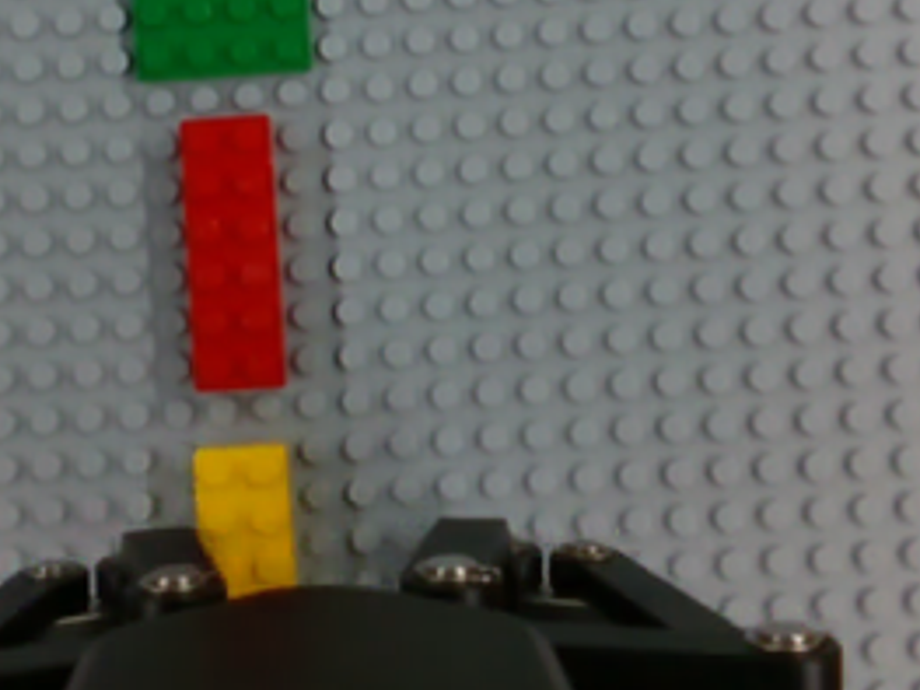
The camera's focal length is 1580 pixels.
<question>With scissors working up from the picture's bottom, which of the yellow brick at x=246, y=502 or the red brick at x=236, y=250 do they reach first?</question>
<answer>The yellow brick</answer>
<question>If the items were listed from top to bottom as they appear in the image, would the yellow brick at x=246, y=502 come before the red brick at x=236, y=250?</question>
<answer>No</answer>
